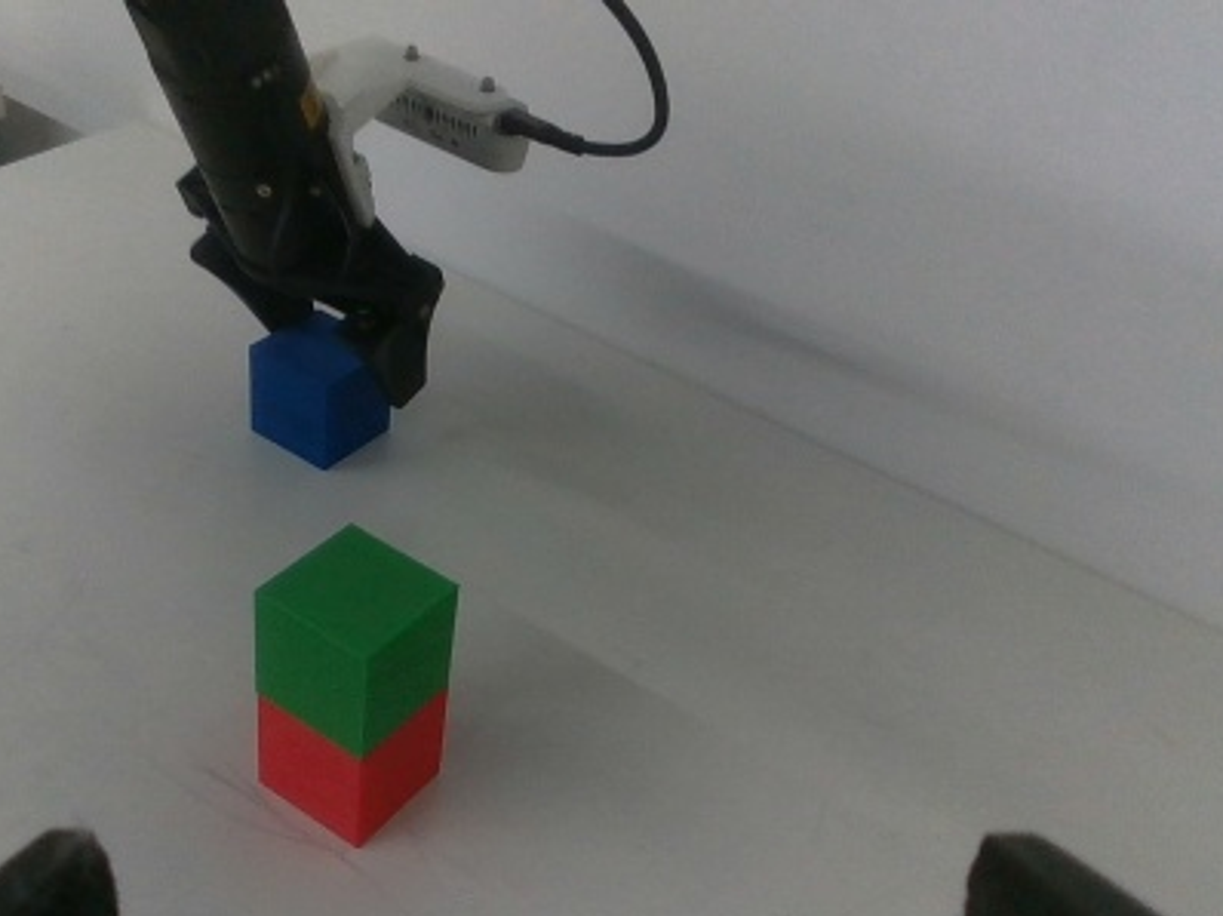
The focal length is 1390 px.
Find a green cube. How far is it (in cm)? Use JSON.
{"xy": [354, 610], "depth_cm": 47.0}
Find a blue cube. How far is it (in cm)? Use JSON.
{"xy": [321, 404], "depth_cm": 66.9}
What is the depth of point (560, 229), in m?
0.81
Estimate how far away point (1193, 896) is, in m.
0.54
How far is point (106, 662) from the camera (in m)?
0.58
